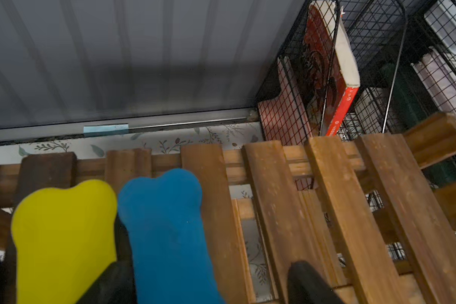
[request] how far to the blue eraser at (175, 249) from the fingertips
[reply] approximately 0.5 in
[request] how far to the yellow eraser at (62, 242) from the fingertips
[reply] approximately 2.2 in
